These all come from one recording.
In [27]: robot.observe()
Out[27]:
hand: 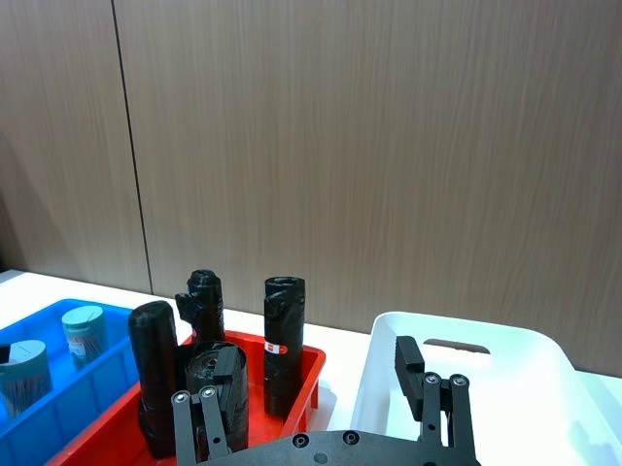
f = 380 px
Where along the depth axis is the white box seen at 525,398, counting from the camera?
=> 43.0 centimeters
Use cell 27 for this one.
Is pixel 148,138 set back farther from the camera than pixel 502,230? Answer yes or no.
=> Yes
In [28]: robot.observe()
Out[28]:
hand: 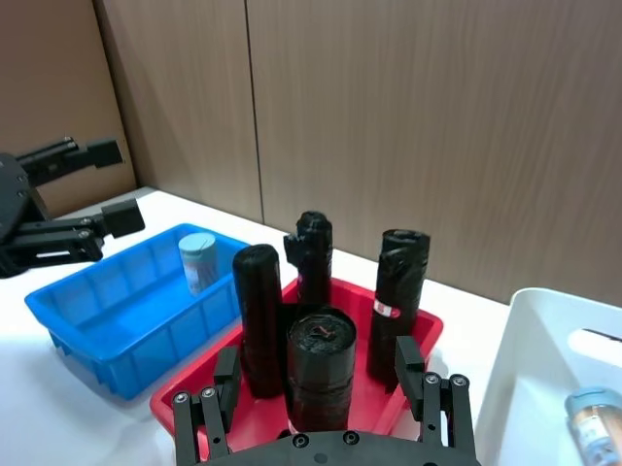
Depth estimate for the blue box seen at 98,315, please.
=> 50.5 centimeters
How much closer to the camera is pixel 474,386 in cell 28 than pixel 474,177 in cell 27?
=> 10.0 centimeters
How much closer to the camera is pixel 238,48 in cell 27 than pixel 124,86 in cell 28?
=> 26.0 centimeters
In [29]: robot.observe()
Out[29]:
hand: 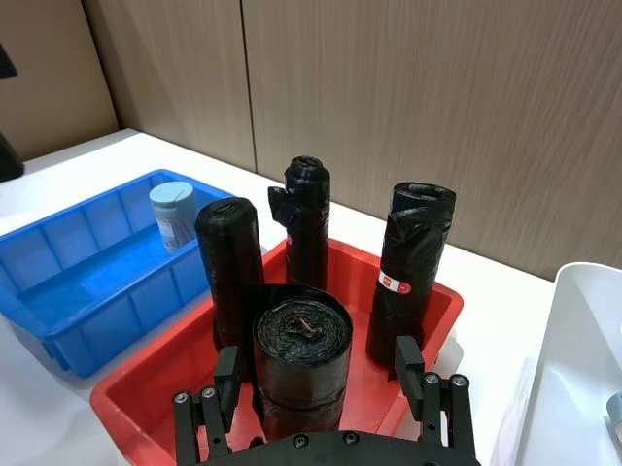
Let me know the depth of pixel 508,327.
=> 38.8 centimeters
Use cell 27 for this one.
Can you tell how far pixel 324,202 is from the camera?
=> 58.5 centimeters
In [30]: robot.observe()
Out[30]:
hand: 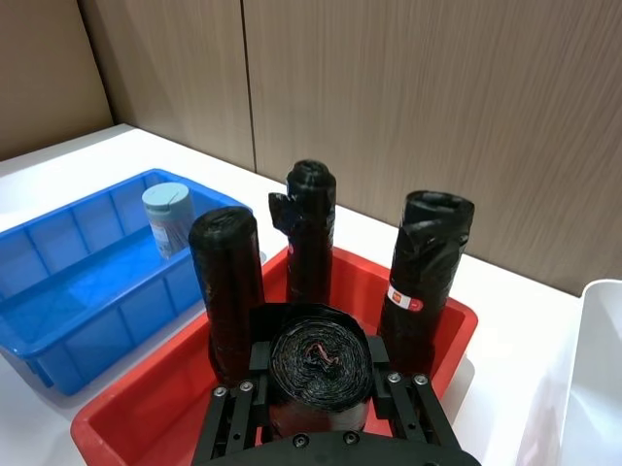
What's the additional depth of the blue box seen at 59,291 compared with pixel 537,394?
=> 10.3 centimeters
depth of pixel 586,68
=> 31.9 centimeters
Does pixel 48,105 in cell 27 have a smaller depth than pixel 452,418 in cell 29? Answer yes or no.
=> No
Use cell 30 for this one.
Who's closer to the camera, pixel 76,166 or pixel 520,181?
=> Pixel 520,181
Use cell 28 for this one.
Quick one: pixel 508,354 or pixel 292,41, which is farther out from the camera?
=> Pixel 292,41
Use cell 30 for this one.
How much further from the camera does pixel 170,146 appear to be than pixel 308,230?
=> 41.1 centimeters
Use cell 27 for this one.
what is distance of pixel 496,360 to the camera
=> 44.3 centimeters
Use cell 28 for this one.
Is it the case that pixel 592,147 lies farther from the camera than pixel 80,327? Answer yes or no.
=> No
